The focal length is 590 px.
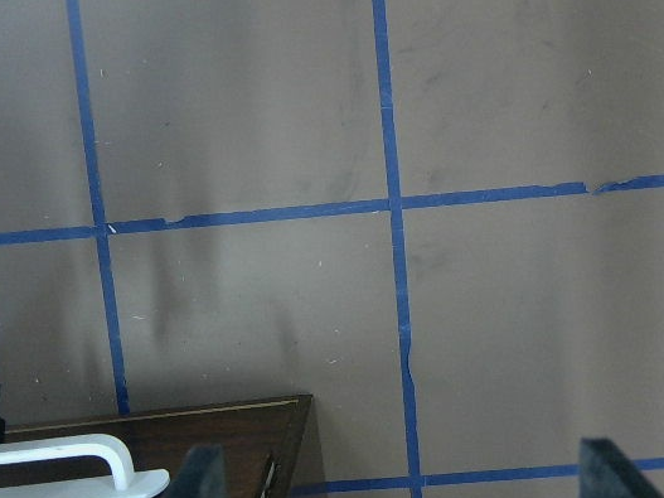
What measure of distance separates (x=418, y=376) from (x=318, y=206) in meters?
0.165

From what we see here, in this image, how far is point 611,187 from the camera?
0.460m

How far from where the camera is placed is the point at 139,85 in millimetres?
472

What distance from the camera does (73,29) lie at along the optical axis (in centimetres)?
46.9

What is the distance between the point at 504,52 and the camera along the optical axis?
0.452m

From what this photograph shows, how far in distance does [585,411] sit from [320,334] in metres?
0.231

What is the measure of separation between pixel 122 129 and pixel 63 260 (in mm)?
120

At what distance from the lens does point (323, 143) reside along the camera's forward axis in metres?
0.469

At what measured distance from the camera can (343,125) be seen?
46.6cm

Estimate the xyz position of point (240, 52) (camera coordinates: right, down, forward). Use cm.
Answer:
(-7.3, -15.6, 46.4)

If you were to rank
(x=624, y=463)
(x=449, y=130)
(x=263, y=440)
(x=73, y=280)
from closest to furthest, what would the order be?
(x=624, y=463)
(x=263, y=440)
(x=449, y=130)
(x=73, y=280)

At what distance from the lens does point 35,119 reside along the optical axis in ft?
1.573

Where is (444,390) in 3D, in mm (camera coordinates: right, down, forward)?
(94, 118, 489)

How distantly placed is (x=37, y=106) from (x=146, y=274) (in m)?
0.160

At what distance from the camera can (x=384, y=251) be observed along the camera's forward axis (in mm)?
477

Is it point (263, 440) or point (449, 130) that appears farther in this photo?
point (449, 130)

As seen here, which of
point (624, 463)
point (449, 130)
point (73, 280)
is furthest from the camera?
point (73, 280)

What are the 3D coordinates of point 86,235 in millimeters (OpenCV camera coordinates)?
(-202, -11, 489)

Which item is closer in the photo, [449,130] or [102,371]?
[449,130]

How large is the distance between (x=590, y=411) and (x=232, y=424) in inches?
11.61

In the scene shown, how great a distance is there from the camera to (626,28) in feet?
1.458

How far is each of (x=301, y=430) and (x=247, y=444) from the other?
40 millimetres
